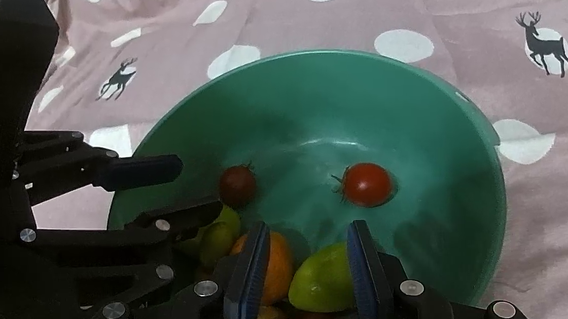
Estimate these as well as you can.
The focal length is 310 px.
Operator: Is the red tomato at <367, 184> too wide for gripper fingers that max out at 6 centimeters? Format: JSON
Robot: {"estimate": false}
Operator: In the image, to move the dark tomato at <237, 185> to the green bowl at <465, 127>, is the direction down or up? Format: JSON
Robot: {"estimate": "up"}
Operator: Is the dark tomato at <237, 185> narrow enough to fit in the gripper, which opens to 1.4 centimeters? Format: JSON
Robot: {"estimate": false}
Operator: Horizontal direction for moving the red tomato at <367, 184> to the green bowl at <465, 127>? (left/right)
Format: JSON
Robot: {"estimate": "right"}
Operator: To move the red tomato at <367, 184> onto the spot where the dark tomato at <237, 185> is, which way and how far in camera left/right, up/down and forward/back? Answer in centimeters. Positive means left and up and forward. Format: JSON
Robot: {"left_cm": 8.9, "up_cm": -0.4, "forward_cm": 2.1}
